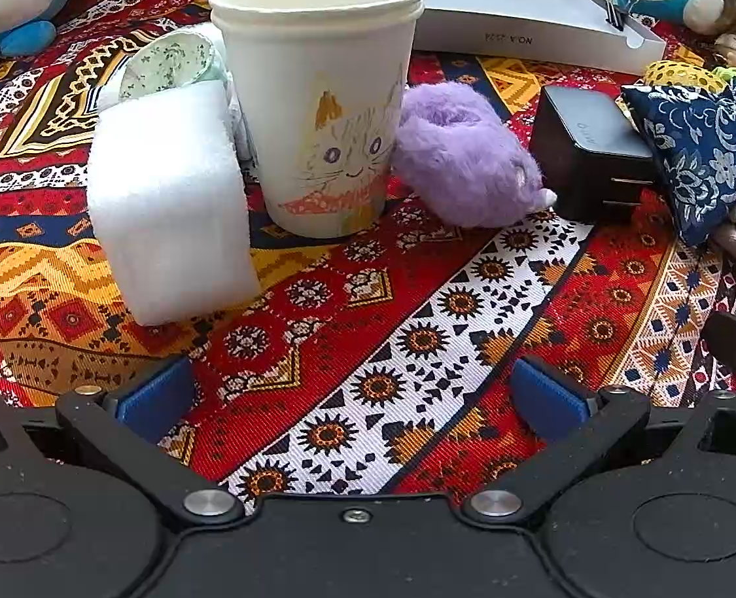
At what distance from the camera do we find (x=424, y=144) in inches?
6.91

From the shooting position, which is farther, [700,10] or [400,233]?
[700,10]

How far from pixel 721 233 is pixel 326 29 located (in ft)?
0.644

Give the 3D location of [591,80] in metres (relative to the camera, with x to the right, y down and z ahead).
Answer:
(0.168, -0.157, 0.309)

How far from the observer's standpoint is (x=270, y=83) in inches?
5.65

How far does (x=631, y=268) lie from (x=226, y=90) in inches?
6.99

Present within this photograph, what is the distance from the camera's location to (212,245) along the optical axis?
0.466ft

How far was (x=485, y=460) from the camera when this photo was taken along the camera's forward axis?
5.41 inches

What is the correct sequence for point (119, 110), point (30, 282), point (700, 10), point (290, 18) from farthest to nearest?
point (700, 10)
point (30, 282)
point (119, 110)
point (290, 18)

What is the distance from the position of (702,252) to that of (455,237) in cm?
12.7

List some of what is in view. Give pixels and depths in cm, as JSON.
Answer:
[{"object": "paper cup", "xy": [323, 93], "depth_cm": 14.5}, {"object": "white foam block", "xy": [173, 204], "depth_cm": 12.8}, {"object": "purple plush", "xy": [457, 165], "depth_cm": 17.1}]

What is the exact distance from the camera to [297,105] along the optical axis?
0.486ft

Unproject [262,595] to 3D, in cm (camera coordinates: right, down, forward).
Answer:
(-1.1, 3.4, 4.7)

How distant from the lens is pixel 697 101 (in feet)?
0.596

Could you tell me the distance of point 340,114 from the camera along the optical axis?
0.152 m

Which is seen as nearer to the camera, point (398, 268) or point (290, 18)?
point (290, 18)

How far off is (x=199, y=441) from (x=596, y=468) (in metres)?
0.111

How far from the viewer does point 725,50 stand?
1.215ft
